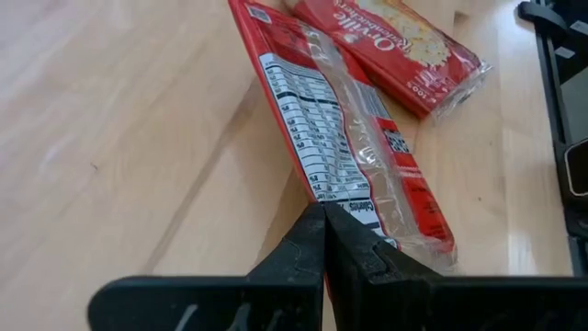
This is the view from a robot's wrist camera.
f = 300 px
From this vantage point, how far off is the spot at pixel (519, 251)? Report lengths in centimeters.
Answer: approx. 17.8 centimeters
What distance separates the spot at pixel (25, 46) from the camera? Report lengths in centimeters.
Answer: approx. 17.8 centimeters
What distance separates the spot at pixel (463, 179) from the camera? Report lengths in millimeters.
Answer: approx. 196 millimeters
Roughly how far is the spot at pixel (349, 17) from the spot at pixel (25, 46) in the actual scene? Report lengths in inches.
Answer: approx. 8.5 inches
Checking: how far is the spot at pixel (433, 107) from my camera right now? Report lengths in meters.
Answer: approx. 0.203 meters
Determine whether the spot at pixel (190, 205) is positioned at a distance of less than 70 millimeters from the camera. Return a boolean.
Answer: false
